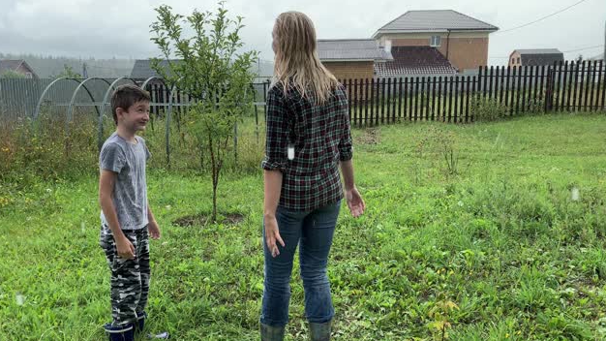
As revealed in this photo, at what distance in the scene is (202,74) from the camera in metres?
5.06

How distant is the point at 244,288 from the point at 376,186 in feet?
12.0

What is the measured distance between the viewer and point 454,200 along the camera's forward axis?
17.3 feet

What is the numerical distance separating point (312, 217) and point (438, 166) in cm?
621

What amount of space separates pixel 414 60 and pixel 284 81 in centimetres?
3588

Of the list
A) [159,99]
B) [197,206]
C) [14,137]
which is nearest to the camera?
[197,206]

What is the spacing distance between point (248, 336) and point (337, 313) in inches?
25.2

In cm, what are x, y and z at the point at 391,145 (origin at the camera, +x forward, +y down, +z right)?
(1086, -58, 208)

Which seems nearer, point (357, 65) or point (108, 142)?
point (108, 142)

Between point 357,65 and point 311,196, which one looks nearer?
point 311,196

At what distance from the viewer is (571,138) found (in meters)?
11.0

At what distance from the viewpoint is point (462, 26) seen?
41.9 m

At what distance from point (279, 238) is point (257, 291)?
1.45m

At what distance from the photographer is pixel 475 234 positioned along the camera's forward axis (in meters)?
4.23

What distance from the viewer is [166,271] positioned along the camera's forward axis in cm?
378

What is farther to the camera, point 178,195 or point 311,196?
point 178,195

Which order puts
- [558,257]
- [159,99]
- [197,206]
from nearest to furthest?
[558,257] → [197,206] → [159,99]

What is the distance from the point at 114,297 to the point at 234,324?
31.6 inches

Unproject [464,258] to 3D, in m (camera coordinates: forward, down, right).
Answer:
(3.76, 0.71, 1.31)

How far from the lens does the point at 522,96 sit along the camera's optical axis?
15591 millimetres

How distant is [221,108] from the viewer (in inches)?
203

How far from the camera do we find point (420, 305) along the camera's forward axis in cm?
311

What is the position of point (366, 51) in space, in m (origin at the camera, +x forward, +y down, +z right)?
(28.13, -7.22, 3.86)
